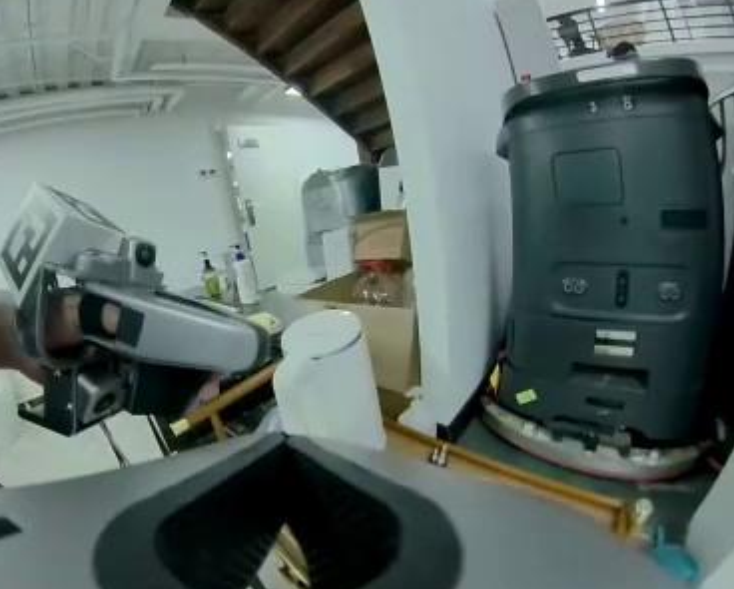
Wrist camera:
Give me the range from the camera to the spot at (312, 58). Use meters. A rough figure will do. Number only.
1.86
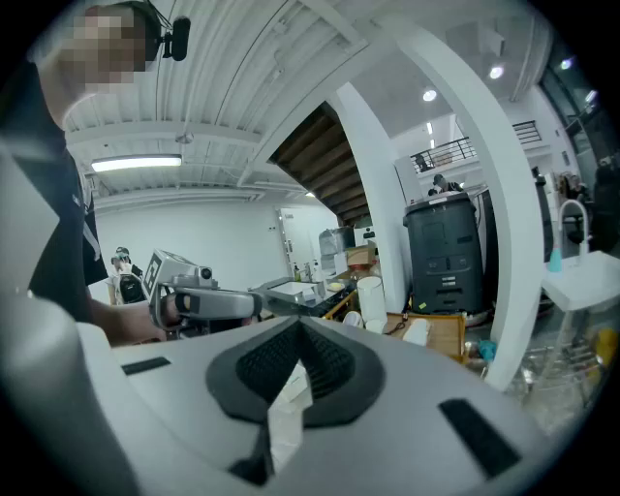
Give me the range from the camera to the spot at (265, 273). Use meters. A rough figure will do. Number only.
3.41
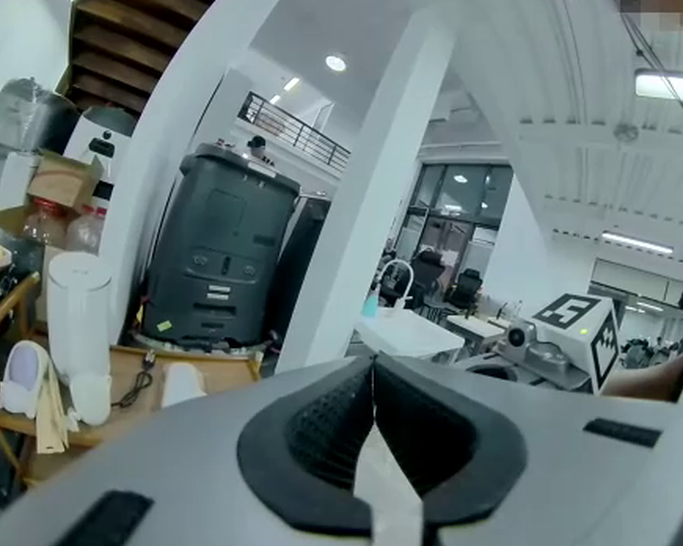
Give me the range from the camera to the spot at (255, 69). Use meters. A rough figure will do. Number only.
3.95
